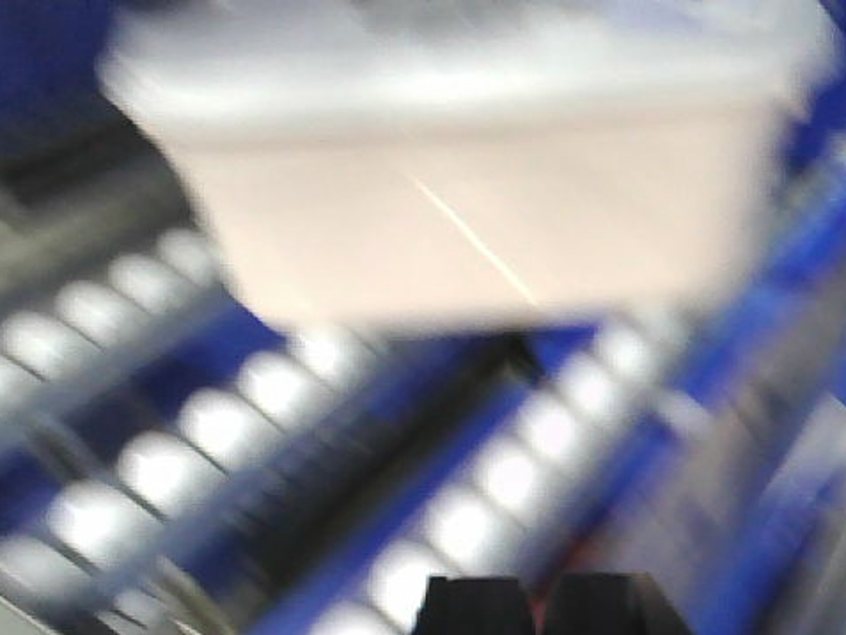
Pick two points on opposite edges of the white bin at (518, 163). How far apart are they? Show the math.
Physical size ≈ 26.6 cm
Edge pixels: (176, 163), (774, 163)
Size in pixels = 774 − 176 = 598 px
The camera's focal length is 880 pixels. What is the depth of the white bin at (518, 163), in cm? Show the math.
Distance from the camera = focal length × physical size / size in pixels = 880 × 26.6 / 598 = 39.1 cm
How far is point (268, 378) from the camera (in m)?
0.446
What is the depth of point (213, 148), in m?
0.382
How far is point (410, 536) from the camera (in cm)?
37.0
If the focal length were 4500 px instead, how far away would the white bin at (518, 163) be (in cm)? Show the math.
Distance from the camera = focal length × physical size / size in pixels = 4500 × 26.6 / 598 = 200.2 cm
